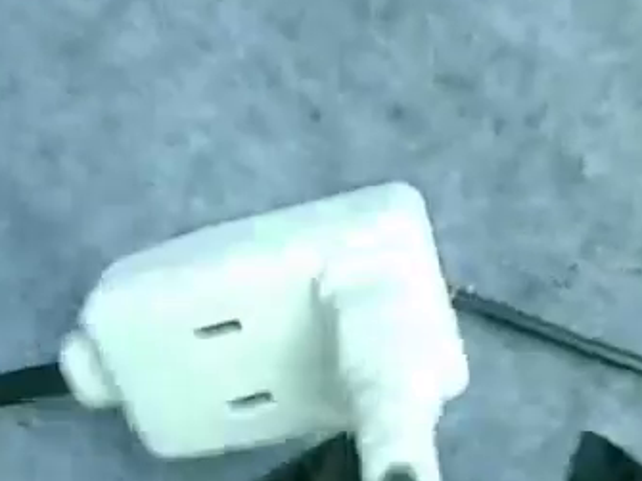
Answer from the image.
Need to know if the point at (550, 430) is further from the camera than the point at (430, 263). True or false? true
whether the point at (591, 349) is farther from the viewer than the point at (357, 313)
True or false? true
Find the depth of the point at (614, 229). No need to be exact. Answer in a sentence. Along the camera's viewing axis, the point at (614, 229) is 5 inches out.
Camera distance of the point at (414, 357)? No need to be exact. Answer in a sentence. Seen from the camera, the point at (414, 357) lies at a depth of 5 inches.
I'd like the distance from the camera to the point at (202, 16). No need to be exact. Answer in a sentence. Relative to the camera, the point at (202, 16) sits at a depth of 5 inches.
